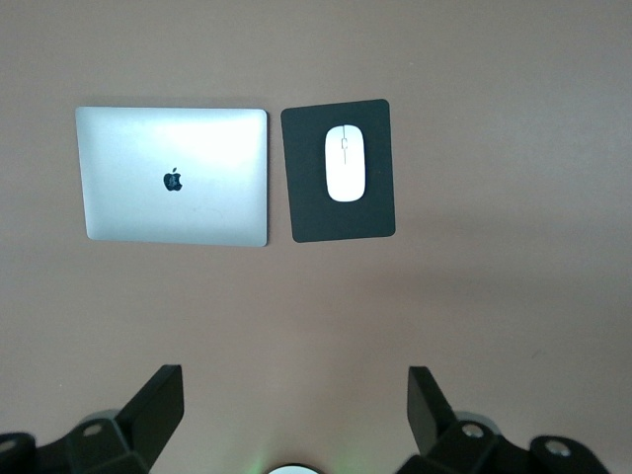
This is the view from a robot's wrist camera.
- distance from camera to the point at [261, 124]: 57.4 centimetres
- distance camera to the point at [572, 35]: 53.7 centimetres
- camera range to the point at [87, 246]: 64.0 centimetres
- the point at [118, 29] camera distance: 57.1 centimetres
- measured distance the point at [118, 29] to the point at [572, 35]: 66.1 centimetres
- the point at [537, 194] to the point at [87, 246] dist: 73.1 centimetres
